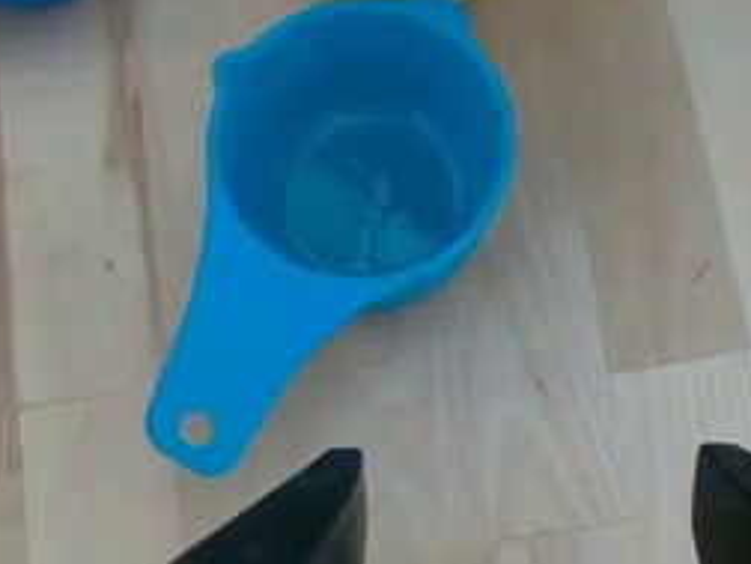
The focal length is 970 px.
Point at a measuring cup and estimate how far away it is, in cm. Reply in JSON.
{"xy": [359, 147], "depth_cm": 32.1}
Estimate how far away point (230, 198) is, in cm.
26.5
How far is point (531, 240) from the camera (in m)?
0.319
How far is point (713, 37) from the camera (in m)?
0.338
